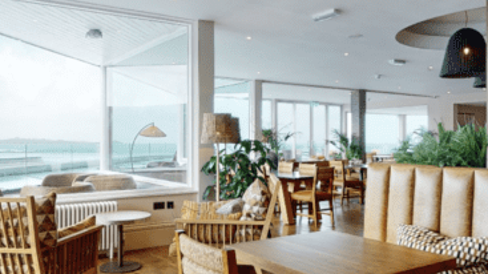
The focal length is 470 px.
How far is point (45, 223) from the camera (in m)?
3.111
